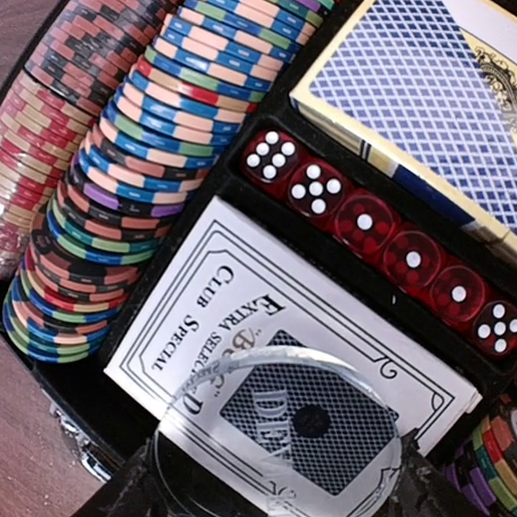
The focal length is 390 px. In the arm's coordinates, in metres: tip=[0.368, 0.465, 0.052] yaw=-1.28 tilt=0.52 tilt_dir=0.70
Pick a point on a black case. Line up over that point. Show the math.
Black case: pixel (110, 414)
Spot straight below the gripper: (275, 466)
Error right in the image: about -0.052 m
Error up in the image: about 0.009 m
Image right, in the arm's axes = (cos(yaw), sin(yaw)) = (cos(-1.28), sin(-1.28)) = (0.287, -0.958)
Image up, in the arm's axes = (-sin(yaw), cos(yaw)) = (0.958, 0.287)
Move = error right * image right + error up * image up = -0.052 * (0.287, -0.958) + 0.009 * (0.958, 0.287) = (-0.006, 0.052) m
New position = tip + move = (0.368, 0.465) + (-0.006, 0.052) = (0.362, 0.517) m
Length of the move = sqrt((-0.006)^2 + 0.052^2) = 0.052 m
Already lined up (within 0.02 m)? 0.052 >= 0.02, so no
